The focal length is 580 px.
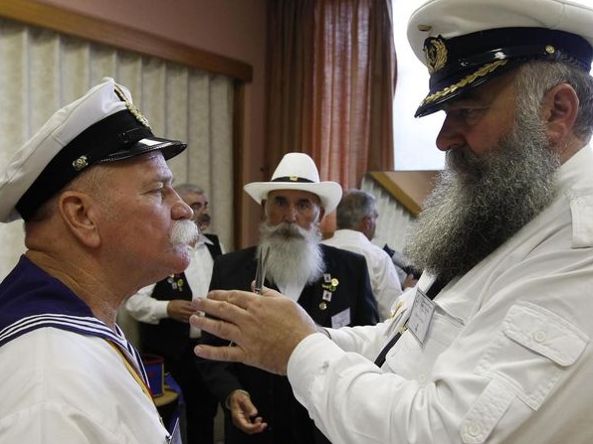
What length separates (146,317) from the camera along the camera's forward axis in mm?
3164

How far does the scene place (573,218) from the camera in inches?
37.4

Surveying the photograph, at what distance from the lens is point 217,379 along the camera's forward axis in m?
2.18

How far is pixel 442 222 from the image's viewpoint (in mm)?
1295

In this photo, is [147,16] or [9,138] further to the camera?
[147,16]

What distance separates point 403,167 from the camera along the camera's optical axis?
4123 millimetres

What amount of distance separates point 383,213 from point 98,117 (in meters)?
3.02

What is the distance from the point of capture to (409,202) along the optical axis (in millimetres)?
3855

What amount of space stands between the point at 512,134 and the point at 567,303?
0.38 meters

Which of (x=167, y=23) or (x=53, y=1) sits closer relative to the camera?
(x=53, y=1)

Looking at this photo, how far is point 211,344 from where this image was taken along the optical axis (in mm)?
2234

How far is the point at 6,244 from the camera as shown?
9.45 ft

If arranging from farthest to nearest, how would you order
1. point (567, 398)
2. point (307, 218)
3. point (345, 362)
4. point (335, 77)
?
point (335, 77), point (307, 218), point (345, 362), point (567, 398)

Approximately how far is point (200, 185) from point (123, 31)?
113 cm

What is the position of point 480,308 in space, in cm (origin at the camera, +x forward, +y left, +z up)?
(104, -33, -16)

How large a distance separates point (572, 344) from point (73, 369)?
0.74 metres

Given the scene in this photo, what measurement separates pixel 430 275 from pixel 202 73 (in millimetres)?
2991

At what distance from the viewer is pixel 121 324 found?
343cm

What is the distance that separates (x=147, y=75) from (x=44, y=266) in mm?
2729

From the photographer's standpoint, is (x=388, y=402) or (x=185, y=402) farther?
(x=185, y=402)

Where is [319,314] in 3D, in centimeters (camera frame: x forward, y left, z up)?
(231, -9, -37)

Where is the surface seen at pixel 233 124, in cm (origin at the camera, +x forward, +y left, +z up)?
(425, 47, 72)

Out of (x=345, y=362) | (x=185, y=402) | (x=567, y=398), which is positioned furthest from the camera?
(x=185, y=402)
